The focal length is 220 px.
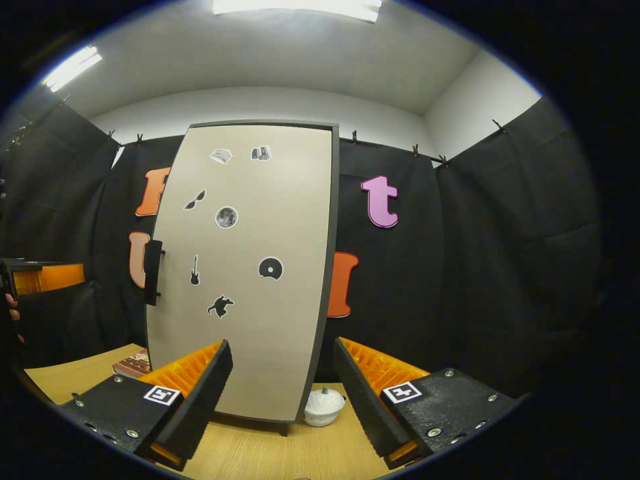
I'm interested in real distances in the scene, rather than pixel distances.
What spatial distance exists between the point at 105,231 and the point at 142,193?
12.49 inches

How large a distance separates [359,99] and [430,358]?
2.390 metres

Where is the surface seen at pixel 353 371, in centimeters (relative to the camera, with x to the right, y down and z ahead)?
(2.4, 8.7, 10.4)

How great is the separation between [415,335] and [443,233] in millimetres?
631

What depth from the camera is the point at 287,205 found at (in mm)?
411

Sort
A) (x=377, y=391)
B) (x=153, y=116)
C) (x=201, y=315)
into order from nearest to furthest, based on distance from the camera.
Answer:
1. (x=377, y=391)
2. (x=201, y=315)
3. (x=153, y=116)

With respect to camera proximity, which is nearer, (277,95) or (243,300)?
(243,300)

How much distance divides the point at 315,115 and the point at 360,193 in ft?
3.360

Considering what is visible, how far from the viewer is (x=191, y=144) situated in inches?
16.29

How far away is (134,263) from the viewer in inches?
27.33

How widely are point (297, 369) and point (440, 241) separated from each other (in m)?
1.007

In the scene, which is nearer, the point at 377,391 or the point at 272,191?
the point at 377,391

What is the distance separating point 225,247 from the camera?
0.384 meters

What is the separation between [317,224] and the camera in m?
0.412

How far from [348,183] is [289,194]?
24.99 inches

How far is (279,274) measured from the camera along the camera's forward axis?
388mm

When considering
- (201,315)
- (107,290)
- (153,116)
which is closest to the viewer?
(201,315)

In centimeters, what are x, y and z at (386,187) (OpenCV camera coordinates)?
(34.3, -30.0, 101.6)

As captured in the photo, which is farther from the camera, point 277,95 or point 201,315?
point 277,95

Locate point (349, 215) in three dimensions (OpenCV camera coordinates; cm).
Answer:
(13.1, -12.1, 93.4)

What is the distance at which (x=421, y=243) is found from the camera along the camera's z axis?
3.270ft

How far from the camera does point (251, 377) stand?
0.344m

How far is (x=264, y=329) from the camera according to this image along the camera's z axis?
36.7 centimetres
